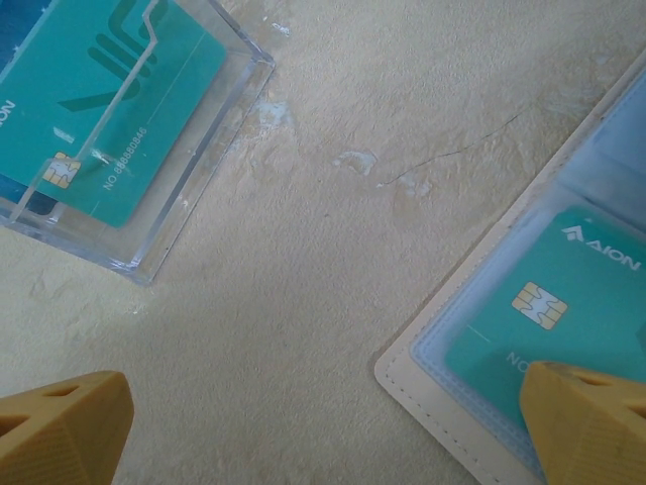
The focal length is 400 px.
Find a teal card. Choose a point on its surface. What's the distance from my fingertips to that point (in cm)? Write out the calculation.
Where the fingertips would meet: at (322, 383), depth ~ 9.4 cm
Teal card: at (66, 73), depth ~ 13.4 cm
Ahead = object depth - fingertip depth = 13.4 - 9.4 = 4.0 cm
Right of the fingertips ~ -8.8 cm
Down from the fingertips ~ -9.1 cm
Distance = sqrt(ahead**2 + right**2 + down**2) = sqrt(4.0**2 + (-8.8)**2 + (-9.1)**2) = 13.3 cm
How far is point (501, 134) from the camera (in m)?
0.126
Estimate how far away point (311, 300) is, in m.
0.128
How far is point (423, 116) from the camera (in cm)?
13.7
